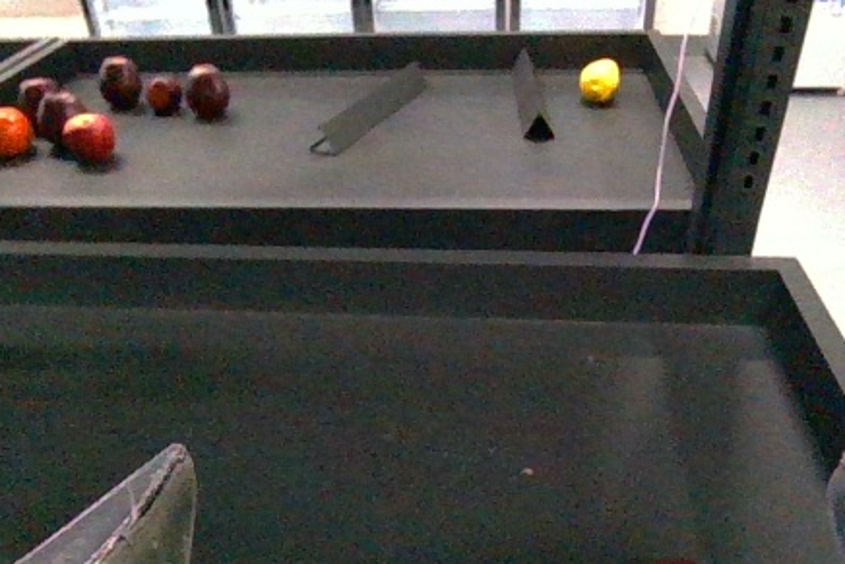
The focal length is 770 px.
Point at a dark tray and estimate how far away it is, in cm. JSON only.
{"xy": [440, 442], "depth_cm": 66.8}
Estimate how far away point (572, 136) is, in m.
1.207
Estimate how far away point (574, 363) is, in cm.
76.2
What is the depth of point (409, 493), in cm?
62.1
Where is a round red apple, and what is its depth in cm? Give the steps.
Position in the image: (88, 132)
Opposite edges: (64, 138), (115, 138)
Size in the image = 115 - 64 = 51 px
True size ~ 7.3 cm
Depth = focal length * true size / size in the image = 770 * 7.3 / 51 = 110.2 cm
